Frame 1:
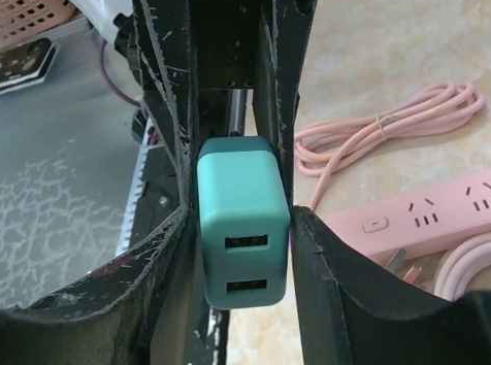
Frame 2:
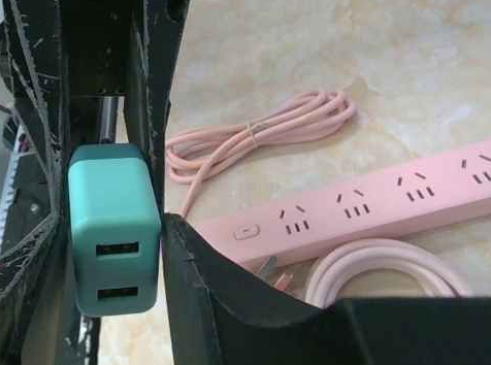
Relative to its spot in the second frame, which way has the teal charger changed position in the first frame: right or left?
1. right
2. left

1. right

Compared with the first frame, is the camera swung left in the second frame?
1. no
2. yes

1. no

